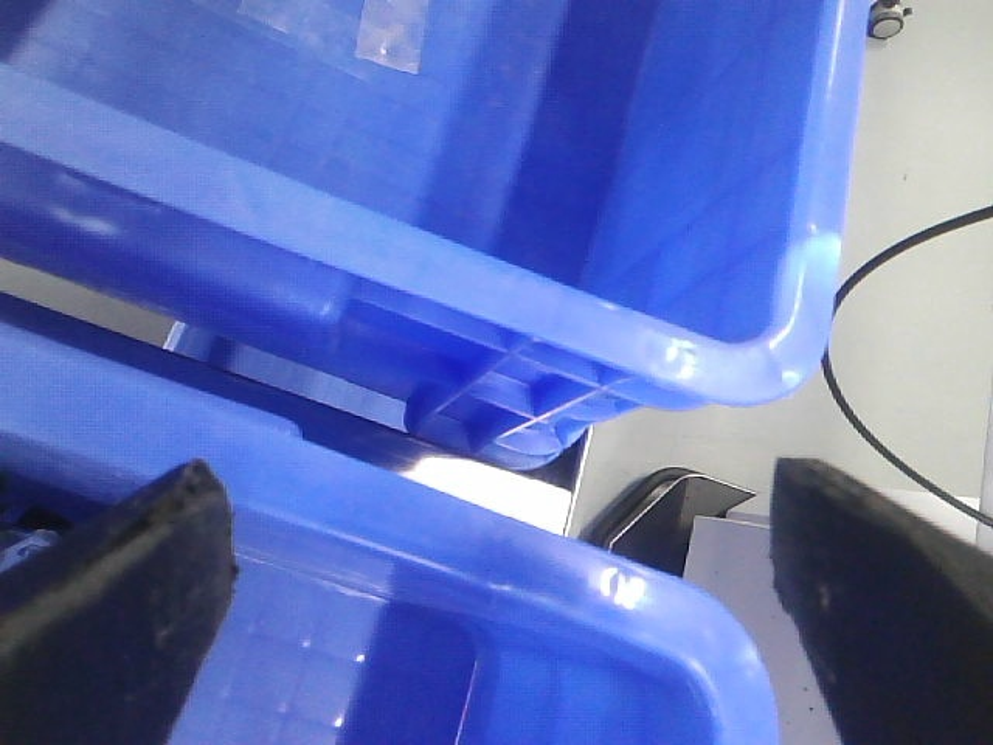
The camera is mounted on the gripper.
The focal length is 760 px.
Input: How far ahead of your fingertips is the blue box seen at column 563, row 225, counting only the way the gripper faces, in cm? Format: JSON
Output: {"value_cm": 26}
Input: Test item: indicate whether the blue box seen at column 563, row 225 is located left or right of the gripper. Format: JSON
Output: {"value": "right"}
